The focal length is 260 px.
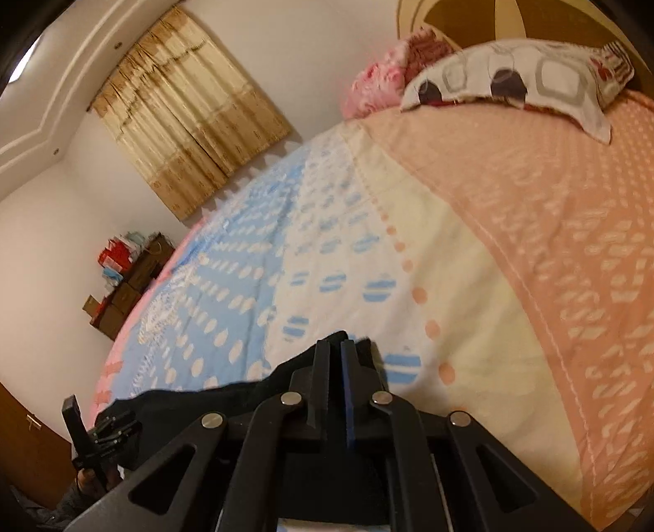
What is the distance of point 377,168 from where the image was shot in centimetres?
43.3

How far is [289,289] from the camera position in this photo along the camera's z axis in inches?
11.98

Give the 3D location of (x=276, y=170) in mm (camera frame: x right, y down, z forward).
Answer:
(-248, -466, 1168)

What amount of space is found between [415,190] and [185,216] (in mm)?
2648

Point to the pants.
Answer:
(246, 394)

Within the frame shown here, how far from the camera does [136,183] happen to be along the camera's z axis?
6.959 feet

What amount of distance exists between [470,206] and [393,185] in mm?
150

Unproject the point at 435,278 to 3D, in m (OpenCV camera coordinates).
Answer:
(0.086, 0.009, 0.189)

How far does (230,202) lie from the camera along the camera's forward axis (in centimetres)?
132.4

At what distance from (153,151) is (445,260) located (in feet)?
9.118

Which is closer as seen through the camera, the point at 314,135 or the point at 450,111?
the point at 450,111

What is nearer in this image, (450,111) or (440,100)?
(450,111)

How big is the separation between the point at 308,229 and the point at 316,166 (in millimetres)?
360

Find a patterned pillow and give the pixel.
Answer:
(516, 82)

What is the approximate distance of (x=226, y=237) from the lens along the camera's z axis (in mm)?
701

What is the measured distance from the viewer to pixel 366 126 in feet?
2.355

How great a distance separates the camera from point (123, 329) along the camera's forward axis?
78.2 centimetres

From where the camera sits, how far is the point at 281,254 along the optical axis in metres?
0.392

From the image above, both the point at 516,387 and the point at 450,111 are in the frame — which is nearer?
the point at 516,387
